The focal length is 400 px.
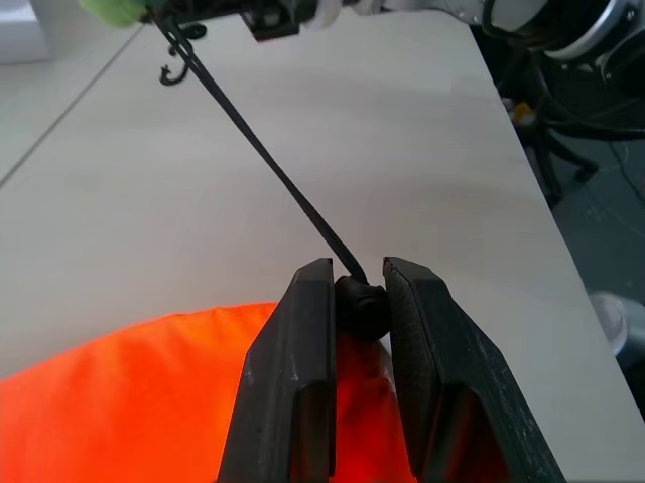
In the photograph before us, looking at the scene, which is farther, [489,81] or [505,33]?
[489,81]

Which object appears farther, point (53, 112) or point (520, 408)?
point (53, 112)

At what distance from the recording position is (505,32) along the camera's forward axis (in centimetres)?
25.6

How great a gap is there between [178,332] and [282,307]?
0.429 feet

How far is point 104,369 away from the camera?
177 mm

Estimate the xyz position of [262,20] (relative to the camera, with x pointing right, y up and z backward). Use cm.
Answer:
(-3.0, 11.2, -19.8)

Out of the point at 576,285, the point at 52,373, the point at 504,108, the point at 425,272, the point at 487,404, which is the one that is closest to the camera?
the point at 487,404

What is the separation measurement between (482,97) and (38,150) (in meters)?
0.387

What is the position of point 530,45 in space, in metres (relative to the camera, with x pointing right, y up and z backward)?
(0.138, 0.134, -0.265)

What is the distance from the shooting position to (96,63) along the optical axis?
356mm

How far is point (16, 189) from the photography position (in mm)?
254

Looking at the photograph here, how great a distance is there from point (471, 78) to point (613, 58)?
16.2cm

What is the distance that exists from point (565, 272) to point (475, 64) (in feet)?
0.932

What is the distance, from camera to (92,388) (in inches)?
6.75

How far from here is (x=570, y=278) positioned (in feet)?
0.847

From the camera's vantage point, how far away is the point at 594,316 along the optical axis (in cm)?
24.0

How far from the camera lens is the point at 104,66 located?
35.3 cm

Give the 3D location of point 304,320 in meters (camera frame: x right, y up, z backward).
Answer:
(-0.003, -0.013, -0.070)

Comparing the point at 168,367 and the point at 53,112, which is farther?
the point at 53,112

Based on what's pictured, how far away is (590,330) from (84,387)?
0.267 metres

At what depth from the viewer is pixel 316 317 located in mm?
71

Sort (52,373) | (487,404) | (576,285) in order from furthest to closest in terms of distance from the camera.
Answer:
(576,285), (52,373), (487,404)
